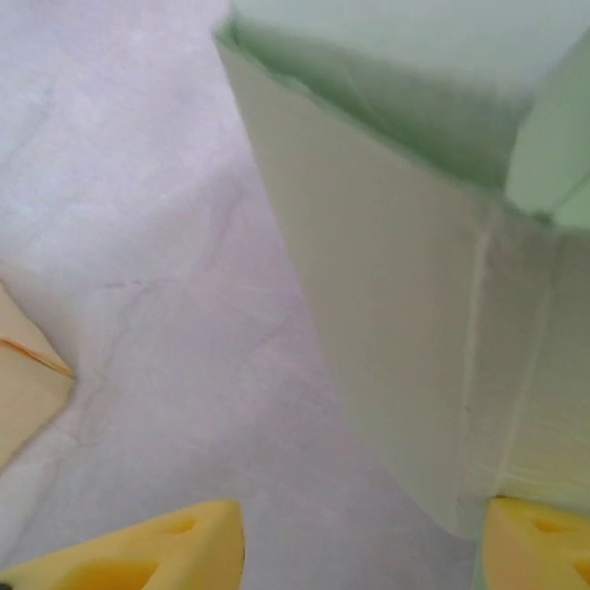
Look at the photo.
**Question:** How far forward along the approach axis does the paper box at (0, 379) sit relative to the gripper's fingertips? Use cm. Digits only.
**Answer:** 9

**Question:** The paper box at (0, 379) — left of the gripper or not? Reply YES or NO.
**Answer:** YES

